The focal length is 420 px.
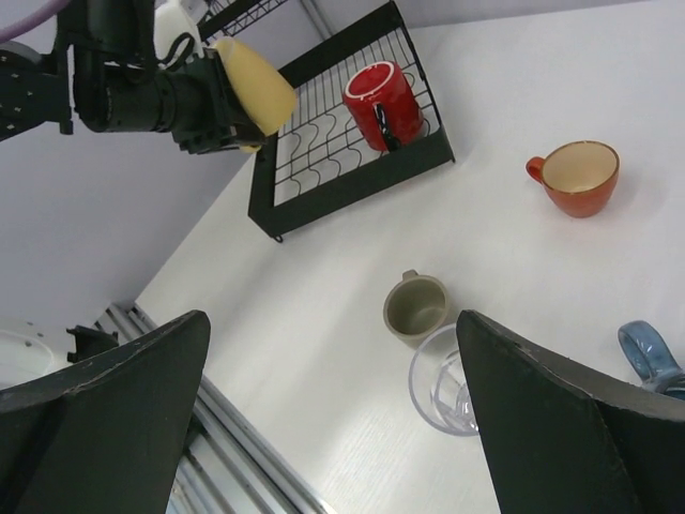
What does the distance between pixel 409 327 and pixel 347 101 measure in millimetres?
305

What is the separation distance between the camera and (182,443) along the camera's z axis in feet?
0.410

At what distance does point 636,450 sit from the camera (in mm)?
61

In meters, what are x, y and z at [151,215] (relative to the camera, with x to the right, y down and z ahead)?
(-0.363, -0.085, 0.794)

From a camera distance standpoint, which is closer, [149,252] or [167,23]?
[167,23]

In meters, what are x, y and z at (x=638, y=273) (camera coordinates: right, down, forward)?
(0.257, 0.011, 0.360)

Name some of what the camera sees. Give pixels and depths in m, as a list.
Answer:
- blue mug (645, 353): 0.261 m

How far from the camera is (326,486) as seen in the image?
39.7 cm

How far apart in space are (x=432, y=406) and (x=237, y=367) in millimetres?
294

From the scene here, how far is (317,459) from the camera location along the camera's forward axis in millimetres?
417

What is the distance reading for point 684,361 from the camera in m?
0.311

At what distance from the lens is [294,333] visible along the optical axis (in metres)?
0.523

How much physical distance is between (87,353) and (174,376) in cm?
44.2

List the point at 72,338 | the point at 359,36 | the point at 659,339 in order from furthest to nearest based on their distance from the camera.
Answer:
the point at 359,36 > the point at 72,338 > the point at 659,339

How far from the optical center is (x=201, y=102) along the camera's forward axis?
1.380 feet

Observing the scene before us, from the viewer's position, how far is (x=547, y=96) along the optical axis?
52.3cm

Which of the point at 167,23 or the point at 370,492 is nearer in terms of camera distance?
the point at 370,492

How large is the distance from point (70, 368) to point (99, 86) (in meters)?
0.330
